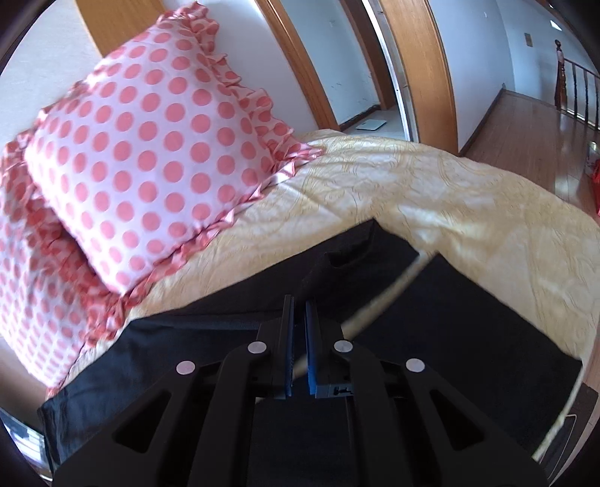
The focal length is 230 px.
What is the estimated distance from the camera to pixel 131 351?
0.699ft

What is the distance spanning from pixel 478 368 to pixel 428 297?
0.063 metres

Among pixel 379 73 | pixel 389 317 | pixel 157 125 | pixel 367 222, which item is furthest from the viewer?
pixel 379 73

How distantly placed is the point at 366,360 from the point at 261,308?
127 millimetres

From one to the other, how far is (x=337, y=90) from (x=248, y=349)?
2572 mm

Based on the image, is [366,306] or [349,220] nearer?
[366,306]

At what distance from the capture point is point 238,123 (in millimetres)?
289

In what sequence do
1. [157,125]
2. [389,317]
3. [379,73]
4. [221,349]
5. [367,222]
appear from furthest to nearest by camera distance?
1. [379,73]
2. [157,125]
3. [367,222]
4. [221,349]
5. [389,317]

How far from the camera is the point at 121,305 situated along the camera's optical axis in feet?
0.926

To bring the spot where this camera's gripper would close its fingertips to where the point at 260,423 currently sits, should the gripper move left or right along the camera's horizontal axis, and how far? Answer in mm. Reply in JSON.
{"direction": "left", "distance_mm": 28}

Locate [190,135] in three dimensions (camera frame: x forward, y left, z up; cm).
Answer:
(25.3, 14.2, 14.3)

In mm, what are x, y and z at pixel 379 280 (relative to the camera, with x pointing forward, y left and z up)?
(159, -58, -26)

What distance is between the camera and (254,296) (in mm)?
197

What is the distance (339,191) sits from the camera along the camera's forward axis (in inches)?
10.02

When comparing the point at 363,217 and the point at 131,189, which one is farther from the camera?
the point at 131,189

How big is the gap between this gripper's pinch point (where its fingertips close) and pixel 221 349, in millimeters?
94

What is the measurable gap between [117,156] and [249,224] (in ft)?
0.682

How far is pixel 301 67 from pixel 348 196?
0.427 metres

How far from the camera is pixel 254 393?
0.209 ft

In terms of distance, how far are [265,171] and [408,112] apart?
1.286 m

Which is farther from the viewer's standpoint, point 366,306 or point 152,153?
point 152,153

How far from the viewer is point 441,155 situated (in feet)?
0.739

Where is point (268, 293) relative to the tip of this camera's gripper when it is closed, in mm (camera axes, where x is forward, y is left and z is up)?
(64, 27, -6)

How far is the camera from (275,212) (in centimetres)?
28.3

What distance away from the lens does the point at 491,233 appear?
14.2cm

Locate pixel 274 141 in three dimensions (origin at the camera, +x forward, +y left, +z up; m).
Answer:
(0.373, 0.043, 0.180)

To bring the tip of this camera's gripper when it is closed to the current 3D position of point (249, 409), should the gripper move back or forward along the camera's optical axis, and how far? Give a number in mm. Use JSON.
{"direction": "back", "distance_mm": 75}
